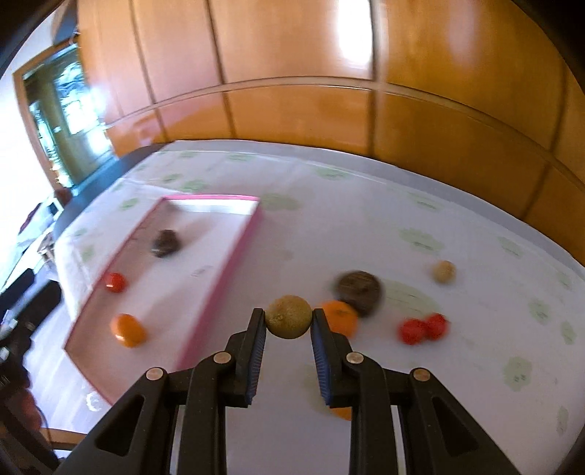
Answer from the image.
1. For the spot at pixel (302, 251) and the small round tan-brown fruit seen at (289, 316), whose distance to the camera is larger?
The spot at pixel (302, 251)
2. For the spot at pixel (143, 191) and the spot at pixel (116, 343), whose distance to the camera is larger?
The spot at pixel (143, 191)
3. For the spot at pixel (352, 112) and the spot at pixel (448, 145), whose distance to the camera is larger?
The spot at pixel (352, 112)
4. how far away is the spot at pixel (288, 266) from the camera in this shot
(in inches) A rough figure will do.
10 in
